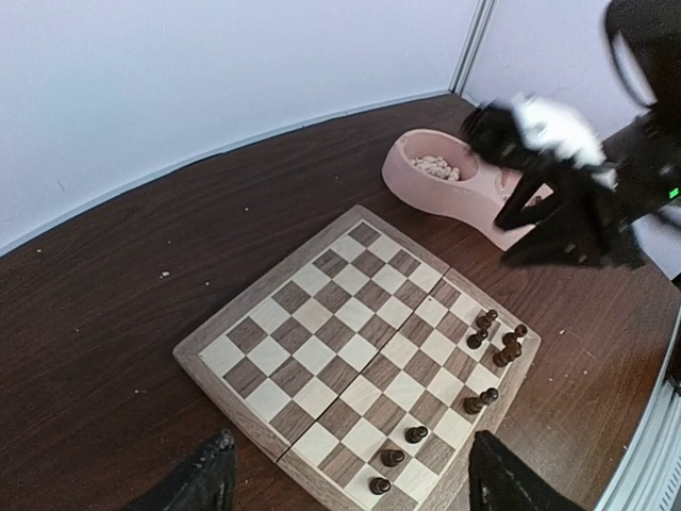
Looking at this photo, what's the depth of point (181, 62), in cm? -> 40.0 cm
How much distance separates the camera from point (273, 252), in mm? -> 424 mm
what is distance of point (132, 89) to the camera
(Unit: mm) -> 380 mm
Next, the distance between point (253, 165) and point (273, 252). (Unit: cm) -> 17.2 cm
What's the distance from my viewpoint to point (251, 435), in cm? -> 27.6 cm
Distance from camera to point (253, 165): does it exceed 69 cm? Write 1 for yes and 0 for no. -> 0
